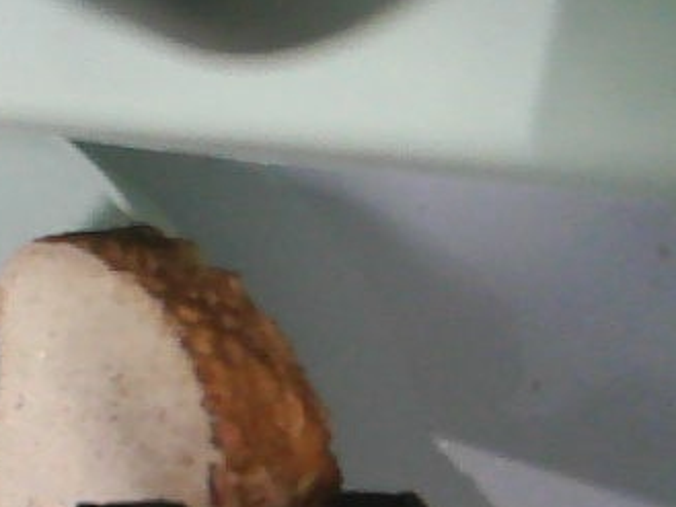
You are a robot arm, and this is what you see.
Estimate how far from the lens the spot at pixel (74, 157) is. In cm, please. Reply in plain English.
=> 16.5 cm.
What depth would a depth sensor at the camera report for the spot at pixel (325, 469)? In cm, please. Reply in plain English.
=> Roughly 10.6 cm.
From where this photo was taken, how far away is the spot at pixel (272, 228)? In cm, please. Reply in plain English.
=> Depth: 16.1 cm.
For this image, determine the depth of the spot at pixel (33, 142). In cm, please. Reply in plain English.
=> Somewhere near 17.4 cm.
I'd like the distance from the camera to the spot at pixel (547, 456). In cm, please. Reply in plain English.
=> I'd say 13.2 cm.
